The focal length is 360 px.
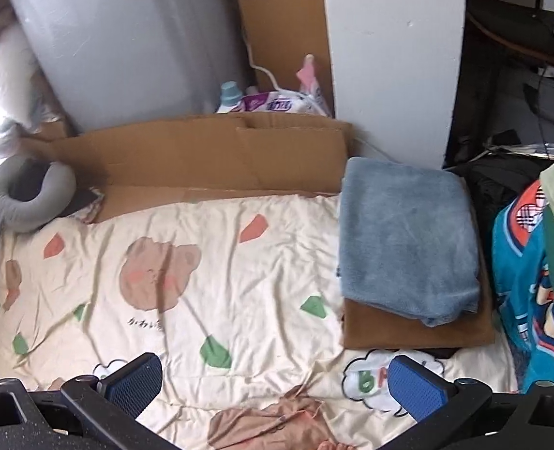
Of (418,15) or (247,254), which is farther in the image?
(247,254)

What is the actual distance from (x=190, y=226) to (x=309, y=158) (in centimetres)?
32.5

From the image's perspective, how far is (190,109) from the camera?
856 mm

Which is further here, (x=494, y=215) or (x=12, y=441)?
(x=494, y=215)

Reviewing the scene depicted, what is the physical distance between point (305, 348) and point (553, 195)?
48.3cm

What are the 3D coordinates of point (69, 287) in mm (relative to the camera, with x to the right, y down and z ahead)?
(-520, 142, 791)

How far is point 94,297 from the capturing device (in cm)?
76.6

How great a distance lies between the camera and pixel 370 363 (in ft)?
1.882

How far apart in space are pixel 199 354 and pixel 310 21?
32.38 inches

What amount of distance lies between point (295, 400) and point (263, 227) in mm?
394

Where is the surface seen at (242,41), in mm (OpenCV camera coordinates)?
(-101, -541, 963)

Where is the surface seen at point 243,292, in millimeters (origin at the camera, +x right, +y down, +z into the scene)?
(-67, 135, 714)

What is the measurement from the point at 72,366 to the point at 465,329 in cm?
79.7

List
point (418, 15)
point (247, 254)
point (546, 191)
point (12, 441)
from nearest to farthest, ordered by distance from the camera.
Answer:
point (12, 441) < point (546, 191) < point (418, 15) < point (247, 254)

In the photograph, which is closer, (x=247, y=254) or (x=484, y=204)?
(x=484, y=204)

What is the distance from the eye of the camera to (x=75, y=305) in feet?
2.478

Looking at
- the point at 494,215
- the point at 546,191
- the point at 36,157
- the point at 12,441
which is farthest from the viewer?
the point at 36,157

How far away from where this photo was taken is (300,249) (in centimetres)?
75.8

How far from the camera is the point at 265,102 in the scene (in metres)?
0.791

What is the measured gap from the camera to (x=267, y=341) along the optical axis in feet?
2.092

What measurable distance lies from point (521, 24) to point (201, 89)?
764 millimetres

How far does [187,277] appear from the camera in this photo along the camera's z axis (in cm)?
76.4

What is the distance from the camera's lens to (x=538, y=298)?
43.7 cm
